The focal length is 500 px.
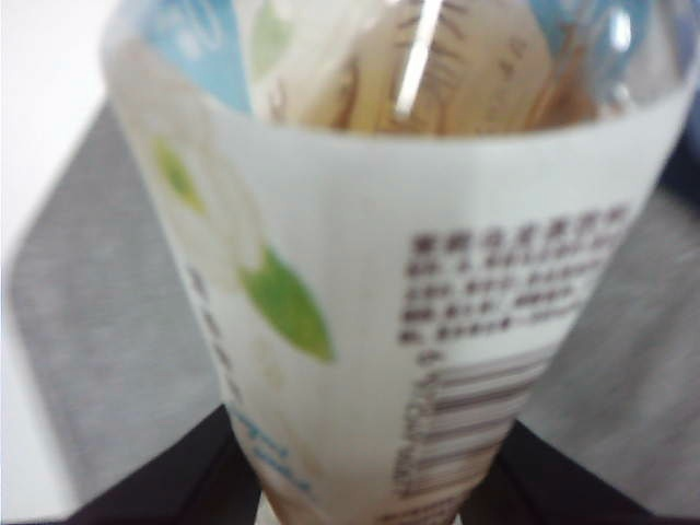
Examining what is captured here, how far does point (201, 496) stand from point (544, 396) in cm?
25.3

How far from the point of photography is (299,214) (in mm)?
113

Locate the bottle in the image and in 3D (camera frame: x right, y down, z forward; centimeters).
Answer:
(383, 275), at (0.5, 0.2, 10.1)

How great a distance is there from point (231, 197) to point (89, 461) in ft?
1.720

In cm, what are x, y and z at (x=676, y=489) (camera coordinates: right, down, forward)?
(15.9, 11.3, 24.8)

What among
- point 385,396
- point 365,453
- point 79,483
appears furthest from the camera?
point 79,483

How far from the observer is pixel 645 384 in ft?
0.860

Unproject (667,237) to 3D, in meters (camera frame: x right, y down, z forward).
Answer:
(0.165, -0.014, 0.267)

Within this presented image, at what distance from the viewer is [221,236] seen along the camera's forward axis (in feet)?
0.405

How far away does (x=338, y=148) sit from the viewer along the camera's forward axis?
114 mm

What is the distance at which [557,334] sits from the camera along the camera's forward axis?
194mm

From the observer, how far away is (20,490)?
0.607m

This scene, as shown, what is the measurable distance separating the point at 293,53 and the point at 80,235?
55.0 centimetres

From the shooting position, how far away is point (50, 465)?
0.571 m

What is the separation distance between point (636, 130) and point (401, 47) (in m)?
0.137

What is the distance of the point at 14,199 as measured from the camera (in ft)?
2.039

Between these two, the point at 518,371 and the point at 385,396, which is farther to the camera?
the point at 518,371

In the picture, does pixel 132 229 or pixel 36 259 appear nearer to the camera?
pixel 132 229
